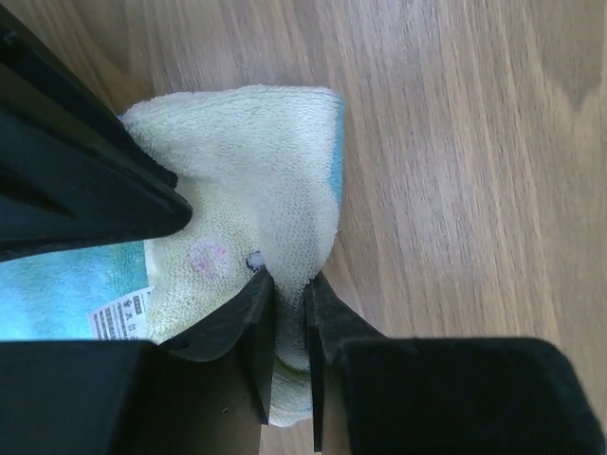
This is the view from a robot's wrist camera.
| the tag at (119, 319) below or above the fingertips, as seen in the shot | below |
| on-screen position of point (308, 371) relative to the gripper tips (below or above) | below |
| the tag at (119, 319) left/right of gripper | left |
